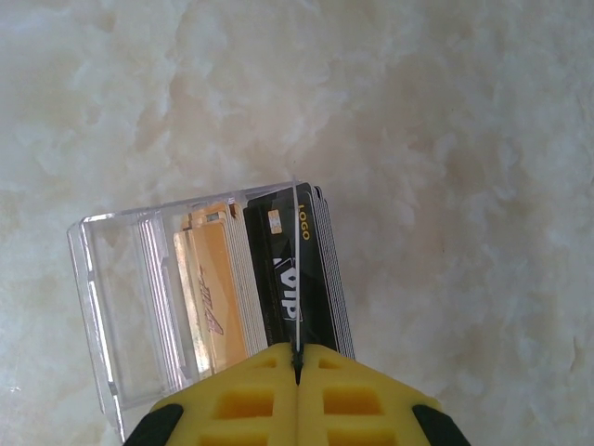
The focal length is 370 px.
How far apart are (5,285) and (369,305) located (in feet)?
0.69

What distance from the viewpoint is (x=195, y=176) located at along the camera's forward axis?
216mm

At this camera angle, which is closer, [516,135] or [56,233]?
[56,233]

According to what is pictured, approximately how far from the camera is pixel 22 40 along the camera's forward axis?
0.636 ft

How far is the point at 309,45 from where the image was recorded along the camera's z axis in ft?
0.79

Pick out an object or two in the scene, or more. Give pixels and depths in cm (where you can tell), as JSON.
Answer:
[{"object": "clear box", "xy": [121, 279]}, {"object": "thin card", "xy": [295, 243], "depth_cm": 16.1}, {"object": "black card", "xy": [320, 279], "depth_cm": 15.4}, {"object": "orange card", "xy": [209, 297], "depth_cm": 17.1}]

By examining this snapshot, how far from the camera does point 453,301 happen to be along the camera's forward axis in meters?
0.26

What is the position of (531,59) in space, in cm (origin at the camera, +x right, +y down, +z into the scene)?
(19.0, -13.5, 29.3)

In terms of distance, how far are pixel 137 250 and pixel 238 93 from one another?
0.11 metres

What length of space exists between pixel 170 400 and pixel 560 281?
32.7 centimetres

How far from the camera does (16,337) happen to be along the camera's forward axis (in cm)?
18.8

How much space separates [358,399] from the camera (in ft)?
0.23

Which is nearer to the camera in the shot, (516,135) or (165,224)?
(165,224)

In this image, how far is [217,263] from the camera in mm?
161

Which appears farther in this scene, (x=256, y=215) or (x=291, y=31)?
(x=291, y=31)

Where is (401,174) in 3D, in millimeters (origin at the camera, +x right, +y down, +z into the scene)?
(73, -37, 255)

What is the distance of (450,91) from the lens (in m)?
0.27

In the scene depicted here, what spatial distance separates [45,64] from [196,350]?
0.17 m
